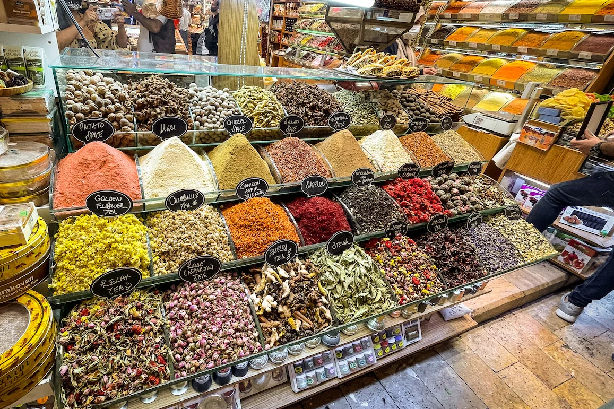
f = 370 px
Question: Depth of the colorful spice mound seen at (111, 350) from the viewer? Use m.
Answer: 0.792

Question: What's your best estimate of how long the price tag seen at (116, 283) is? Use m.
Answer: 0.119

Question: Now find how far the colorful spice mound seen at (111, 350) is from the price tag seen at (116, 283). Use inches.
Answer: 5.5

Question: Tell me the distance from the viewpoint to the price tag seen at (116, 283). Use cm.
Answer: 80.9

